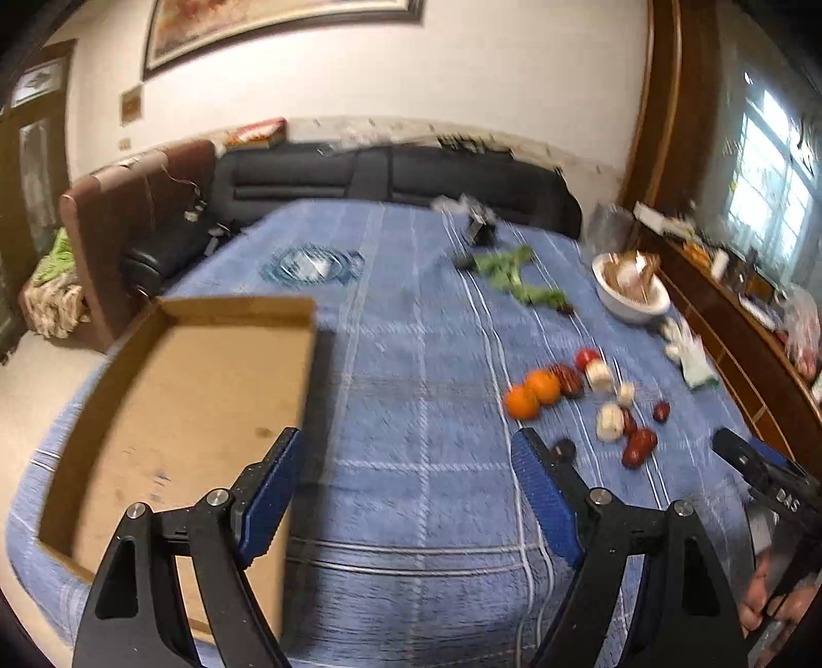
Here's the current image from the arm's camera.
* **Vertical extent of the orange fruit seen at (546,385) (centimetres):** 2.4
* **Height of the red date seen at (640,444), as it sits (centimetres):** 2.4
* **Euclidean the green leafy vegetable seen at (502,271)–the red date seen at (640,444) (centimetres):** 33.5
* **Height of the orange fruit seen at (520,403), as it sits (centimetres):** 2.2
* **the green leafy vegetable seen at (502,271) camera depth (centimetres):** 47.6
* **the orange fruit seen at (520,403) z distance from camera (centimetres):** 25.8
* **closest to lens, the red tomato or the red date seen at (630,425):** red date
